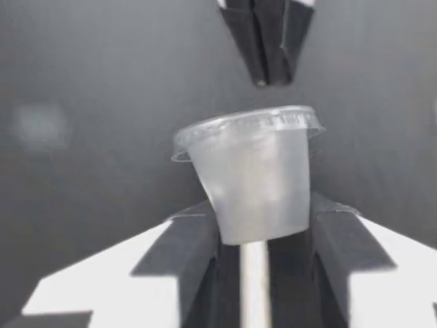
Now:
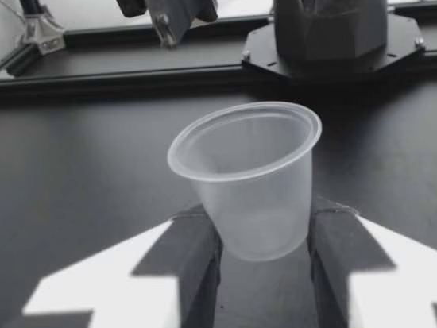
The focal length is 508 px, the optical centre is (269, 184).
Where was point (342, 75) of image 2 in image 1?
out of view
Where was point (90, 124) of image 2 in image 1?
out of view
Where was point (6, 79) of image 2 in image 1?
out of view
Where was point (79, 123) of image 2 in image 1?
out of view
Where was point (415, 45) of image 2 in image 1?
out of view
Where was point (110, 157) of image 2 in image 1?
out of view
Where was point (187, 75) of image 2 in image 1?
out of view
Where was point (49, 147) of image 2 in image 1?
out of view
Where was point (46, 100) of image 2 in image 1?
out of view
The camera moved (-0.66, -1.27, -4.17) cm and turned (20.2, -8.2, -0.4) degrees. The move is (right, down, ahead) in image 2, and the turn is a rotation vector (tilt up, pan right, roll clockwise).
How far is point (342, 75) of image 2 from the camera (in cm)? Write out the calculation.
Same point in image 1: out of view, so can't triangulate
Depth by eye ≈ 51.4 cm
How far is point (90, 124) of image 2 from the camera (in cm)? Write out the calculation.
Same point in image 1: out of view, so can't triangulate
Depth by eye ≈ 53.2 cm
